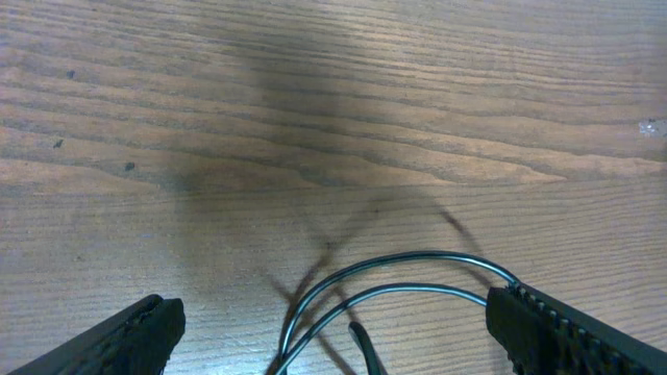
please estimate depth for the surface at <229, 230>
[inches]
7.5
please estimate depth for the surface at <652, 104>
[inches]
12.0
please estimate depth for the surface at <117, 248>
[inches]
6.9
